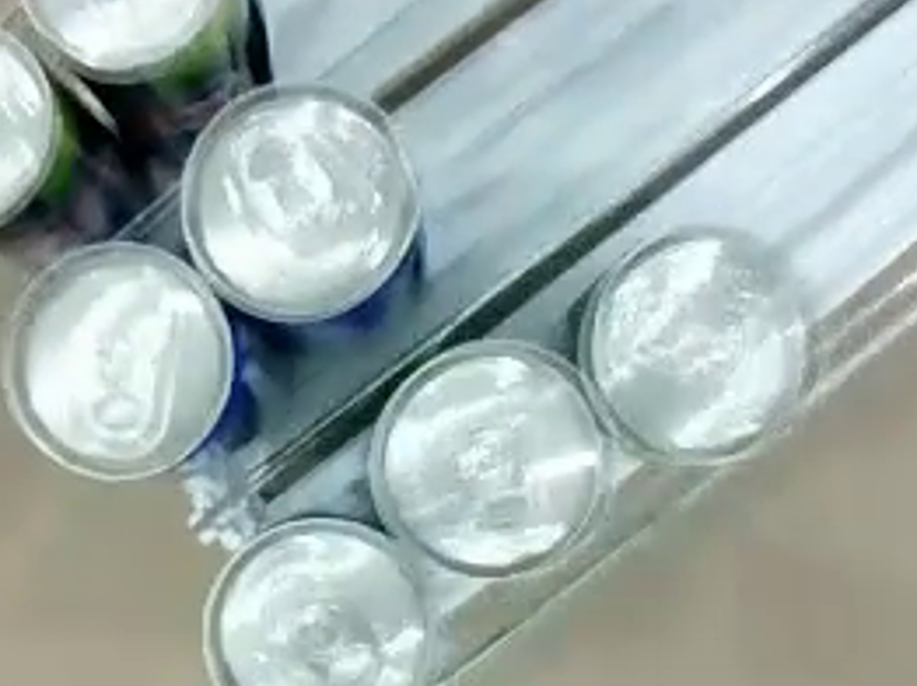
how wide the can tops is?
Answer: 2.0 in
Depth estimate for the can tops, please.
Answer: 10.6 in
